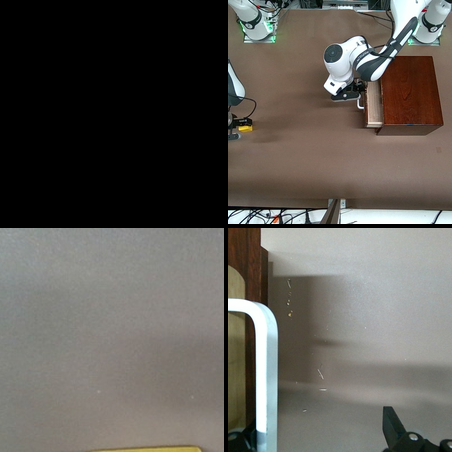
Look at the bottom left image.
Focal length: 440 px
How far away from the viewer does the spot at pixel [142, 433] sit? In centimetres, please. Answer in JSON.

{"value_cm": 17.8}

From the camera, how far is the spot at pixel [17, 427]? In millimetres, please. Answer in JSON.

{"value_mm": 186}

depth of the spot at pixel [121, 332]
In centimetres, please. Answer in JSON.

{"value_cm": 17.4}

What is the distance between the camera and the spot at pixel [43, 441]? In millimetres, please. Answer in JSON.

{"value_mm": 185}

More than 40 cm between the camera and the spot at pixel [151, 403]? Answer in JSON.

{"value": false}

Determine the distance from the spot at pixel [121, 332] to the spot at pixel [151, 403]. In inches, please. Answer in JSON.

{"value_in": 1.2}

